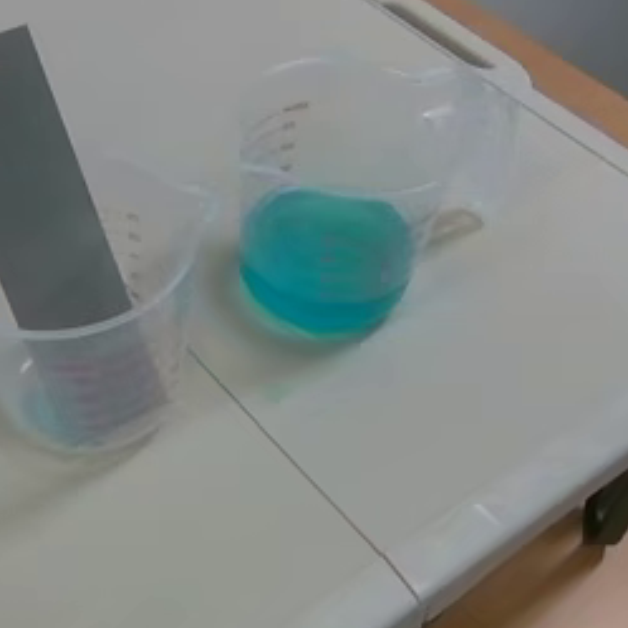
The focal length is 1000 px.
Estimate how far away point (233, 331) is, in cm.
43.6
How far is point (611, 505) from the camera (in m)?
0.586
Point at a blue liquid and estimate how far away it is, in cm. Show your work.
Position in the image: (326, 258)
Opposite edges: (240, 263), (412, 263)
Size in pixels = 412 - 240 = 172 px
Physical size ≈ 7.4 cm
Depth = focal length · physical size / size in pixels = 1000 · 7.4 / 172 = 43.0 cm
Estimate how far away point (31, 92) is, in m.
0.363
